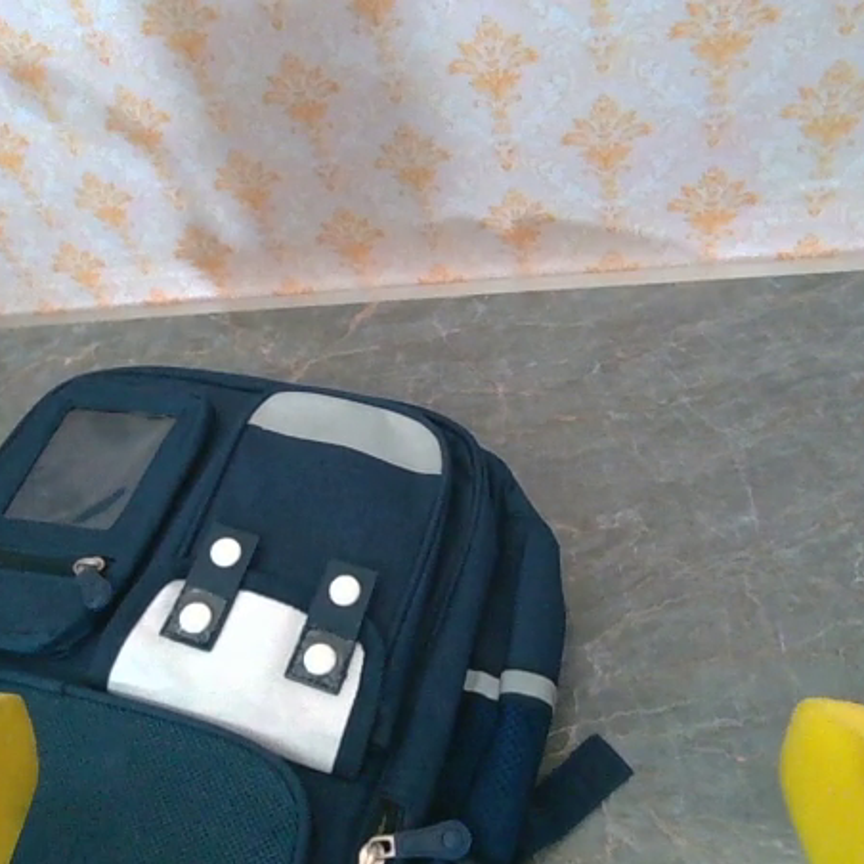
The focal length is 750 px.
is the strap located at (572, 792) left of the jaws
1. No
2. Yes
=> 1
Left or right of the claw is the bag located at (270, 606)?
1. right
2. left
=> 2
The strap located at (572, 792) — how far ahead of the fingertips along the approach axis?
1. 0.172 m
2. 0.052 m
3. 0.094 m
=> 1
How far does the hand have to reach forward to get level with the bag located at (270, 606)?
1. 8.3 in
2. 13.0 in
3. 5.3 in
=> 1
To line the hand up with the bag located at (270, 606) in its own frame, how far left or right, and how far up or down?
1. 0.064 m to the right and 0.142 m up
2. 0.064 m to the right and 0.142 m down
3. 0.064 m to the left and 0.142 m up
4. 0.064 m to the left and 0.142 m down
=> 4
